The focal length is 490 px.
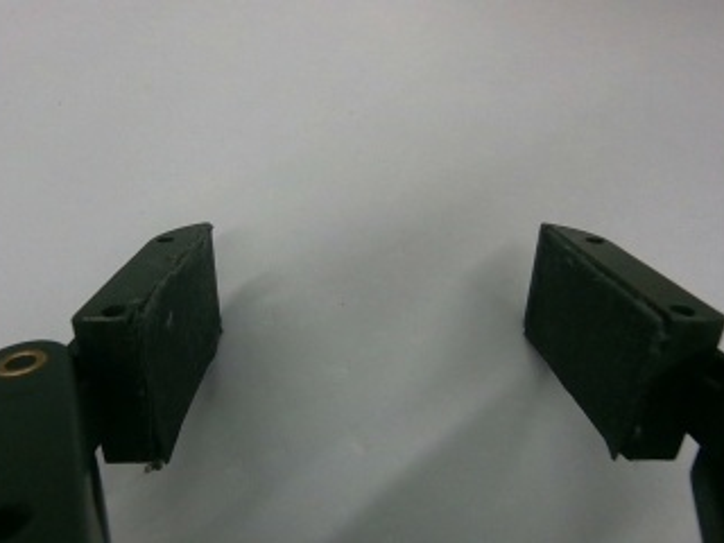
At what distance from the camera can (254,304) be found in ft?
0.373

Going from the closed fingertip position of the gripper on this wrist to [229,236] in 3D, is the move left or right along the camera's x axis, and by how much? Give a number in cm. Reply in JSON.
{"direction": "left", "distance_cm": 3.8}

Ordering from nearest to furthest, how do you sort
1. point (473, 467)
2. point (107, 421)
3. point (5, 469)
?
1. point (5, 469)
2. point (107, 421)
3. point (473, 467)

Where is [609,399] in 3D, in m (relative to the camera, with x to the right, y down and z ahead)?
(0.038, 0.020, 0.076)

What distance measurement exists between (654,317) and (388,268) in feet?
0.202

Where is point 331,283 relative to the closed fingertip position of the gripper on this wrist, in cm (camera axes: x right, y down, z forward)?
(-1.2, -0.5, 0.3)

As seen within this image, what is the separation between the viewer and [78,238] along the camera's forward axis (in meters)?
0.120

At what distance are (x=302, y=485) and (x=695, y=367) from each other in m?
0.071

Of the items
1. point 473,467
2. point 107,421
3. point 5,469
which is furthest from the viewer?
point 473,467

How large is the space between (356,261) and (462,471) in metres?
0.052

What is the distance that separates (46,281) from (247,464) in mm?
67

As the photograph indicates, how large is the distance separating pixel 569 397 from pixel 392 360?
0.125ft

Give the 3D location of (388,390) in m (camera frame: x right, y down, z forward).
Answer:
(0.005, 0.025, 0.105)

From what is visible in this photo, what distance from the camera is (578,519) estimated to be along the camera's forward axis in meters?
0.094

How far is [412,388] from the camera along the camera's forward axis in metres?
0.106

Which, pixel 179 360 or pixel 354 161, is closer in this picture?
pixel 179 360

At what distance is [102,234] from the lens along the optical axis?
121mm

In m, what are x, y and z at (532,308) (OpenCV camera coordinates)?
(0.037, 0.008, 0.108)

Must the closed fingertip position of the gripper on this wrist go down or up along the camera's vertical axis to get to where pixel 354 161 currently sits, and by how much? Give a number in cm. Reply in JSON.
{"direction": "up", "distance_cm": 3.7}

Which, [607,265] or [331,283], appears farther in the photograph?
[331,283]

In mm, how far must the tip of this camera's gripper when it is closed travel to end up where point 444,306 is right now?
14

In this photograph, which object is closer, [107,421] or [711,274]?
[107,421]

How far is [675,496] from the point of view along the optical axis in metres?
0.096

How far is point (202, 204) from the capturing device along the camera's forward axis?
4.93 inches

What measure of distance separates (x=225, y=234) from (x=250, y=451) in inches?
2.06

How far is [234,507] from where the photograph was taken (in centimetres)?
9.5

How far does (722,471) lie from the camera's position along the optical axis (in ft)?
0.205
